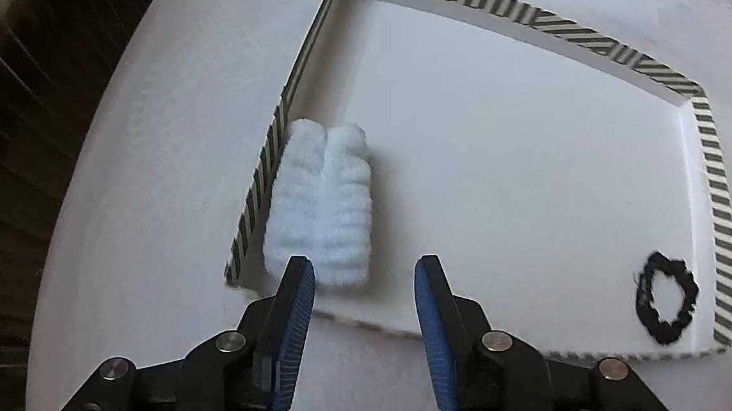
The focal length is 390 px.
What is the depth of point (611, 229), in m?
0.227
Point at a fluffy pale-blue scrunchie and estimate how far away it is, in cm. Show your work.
Position in the image: (320, 202)
Opposite edges: (315, 279), (322, 125)
Size in pixels = sqrt((322 - 315)^2 + (279 - 125)^2) = 154 px
Real size: about 7.6 cm
Distance from the camera = focal length * real size / size in pixels = 390 * 7.6 / 154 = 19.2 cm
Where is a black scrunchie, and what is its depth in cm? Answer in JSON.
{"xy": [665, 297], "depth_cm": 21.0}
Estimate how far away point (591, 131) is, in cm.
25.6
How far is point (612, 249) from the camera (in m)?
0.222
